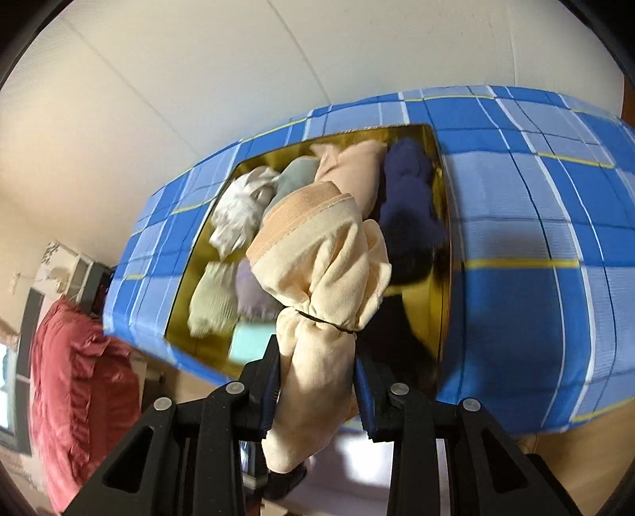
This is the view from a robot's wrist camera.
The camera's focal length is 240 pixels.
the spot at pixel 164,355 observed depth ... 322 millimeters.
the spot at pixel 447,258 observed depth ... 164 millimeters.
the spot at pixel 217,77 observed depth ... 337 millimeters.
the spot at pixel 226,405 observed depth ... 66 millimeters.
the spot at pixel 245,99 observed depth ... 389 millimeters.
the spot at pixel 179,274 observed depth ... 400 millimeters.
